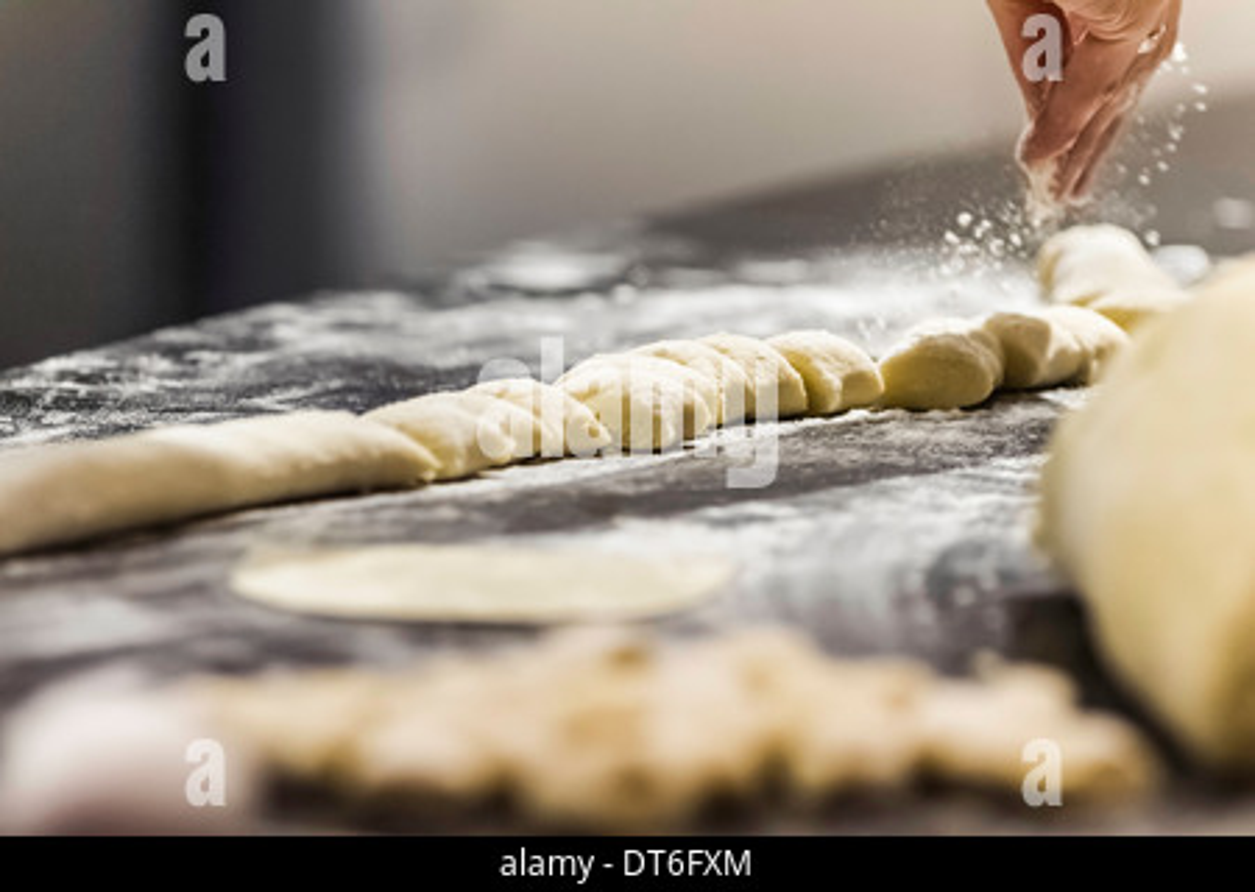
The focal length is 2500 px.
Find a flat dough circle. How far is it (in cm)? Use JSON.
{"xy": [478, 581], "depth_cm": 81.6}
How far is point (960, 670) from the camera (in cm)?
74.7
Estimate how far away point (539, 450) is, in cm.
109.0
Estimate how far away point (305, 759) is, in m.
0.68
